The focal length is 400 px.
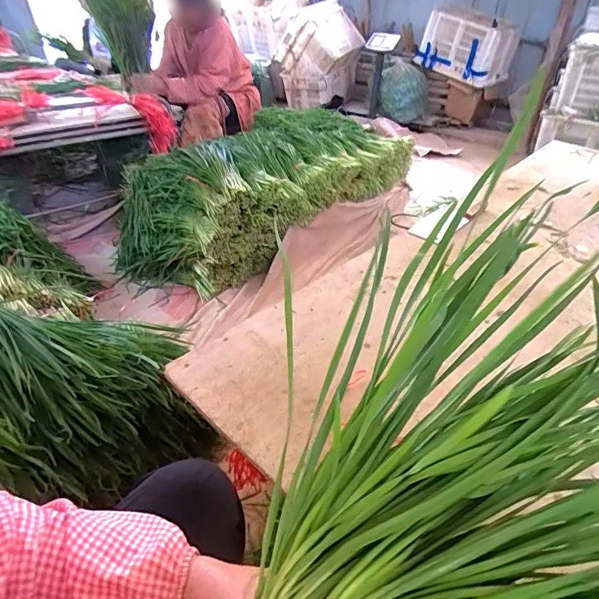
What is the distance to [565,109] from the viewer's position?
7.044 feet

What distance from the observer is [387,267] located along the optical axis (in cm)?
86.2

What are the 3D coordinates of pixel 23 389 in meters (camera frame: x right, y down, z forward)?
(-0.447, 0.145, 0.655)

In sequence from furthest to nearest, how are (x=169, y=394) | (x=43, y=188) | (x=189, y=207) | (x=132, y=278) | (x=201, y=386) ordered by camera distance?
(x=43, y=188), (x=132, y=278), (x=189, y=207), (x=169, y=394), (x=201, y=386)

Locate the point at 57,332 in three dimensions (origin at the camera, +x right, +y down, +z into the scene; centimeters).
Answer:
(-43.2, 6.0, 72.0)

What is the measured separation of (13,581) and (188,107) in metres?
1.946

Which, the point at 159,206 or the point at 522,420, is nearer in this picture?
the point at 522,420

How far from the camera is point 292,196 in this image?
1382 mm

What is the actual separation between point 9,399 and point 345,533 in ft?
1.993

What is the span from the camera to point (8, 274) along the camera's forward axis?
992 millimetres

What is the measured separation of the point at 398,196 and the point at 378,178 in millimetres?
225

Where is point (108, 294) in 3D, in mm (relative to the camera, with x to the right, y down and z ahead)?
(-639, -18, 1352)

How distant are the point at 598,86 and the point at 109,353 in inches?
101.93

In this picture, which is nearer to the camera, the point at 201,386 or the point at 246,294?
the point at 201,386

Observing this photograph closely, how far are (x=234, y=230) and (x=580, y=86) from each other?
2.115 m

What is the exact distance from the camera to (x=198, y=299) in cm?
135.7

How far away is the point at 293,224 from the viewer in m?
1.487

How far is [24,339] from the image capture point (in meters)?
0.699

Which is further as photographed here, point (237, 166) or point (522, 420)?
point (237, 166)

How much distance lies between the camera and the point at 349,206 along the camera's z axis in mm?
1646

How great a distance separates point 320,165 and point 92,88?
87.7 cm

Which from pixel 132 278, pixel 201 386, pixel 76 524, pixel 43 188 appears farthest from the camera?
pixel 43 188
